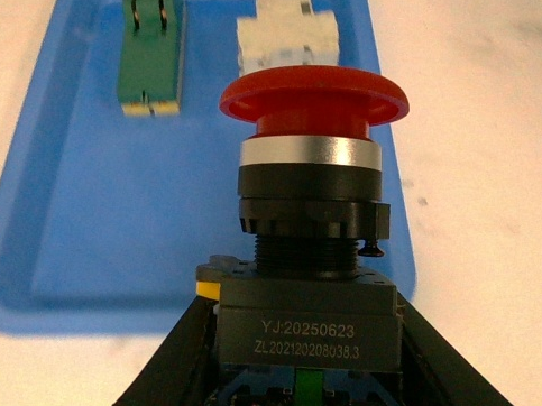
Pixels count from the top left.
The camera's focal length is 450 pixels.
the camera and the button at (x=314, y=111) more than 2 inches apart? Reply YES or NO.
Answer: YES
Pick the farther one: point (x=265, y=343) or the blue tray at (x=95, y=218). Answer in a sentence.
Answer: From the camera's viewpoint, the farther of point (x=265, y=343) and the blue tray at (x=95, y=218) is the blue tray at (x=95, y=218).
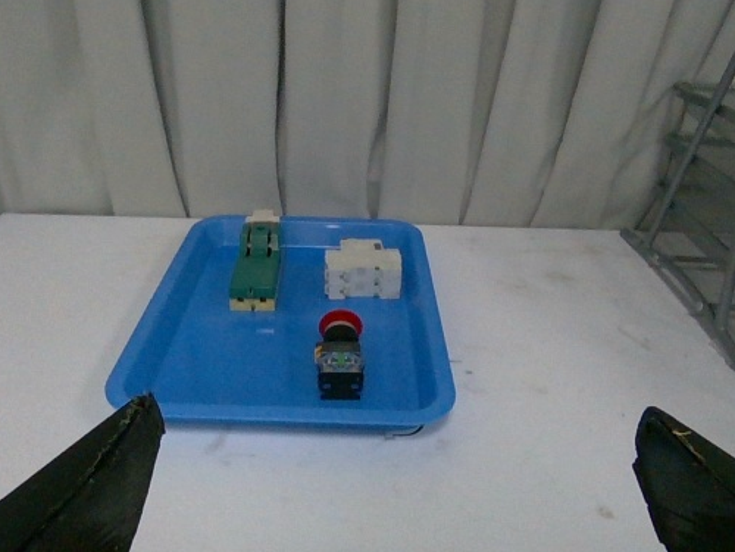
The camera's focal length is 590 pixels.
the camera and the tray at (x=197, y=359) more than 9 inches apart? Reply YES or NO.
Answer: YES
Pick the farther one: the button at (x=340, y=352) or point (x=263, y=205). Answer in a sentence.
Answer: From the camera's viewpoint, the farther of the button at (x=340, y=352) and point (x=263, y=205) is point (x=263, y=205).
